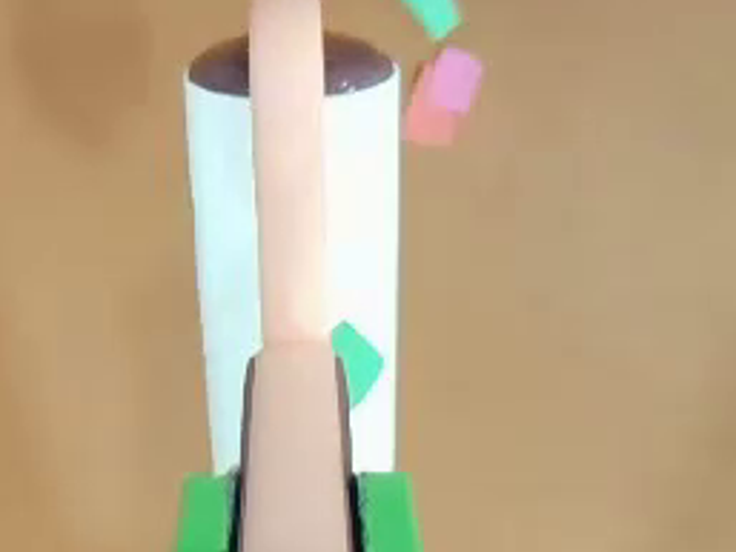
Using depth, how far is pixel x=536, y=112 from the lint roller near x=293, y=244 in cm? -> 30.0
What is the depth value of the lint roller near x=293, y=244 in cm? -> 14.7
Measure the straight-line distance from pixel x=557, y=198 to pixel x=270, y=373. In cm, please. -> 31.6
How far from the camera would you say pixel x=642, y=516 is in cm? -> 53.5
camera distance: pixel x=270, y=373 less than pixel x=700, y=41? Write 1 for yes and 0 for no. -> 1
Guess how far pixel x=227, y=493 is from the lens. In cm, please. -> 13.5
